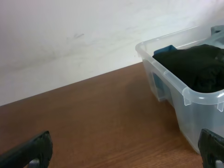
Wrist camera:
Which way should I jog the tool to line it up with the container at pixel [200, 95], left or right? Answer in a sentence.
With the gripper as reference, the container at pixel [200, 95] sits to the right.

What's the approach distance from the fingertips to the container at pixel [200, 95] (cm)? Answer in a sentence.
The along-axis distance from the fingertips to the container at pixel [200, 95] works out to 7.8 cm.

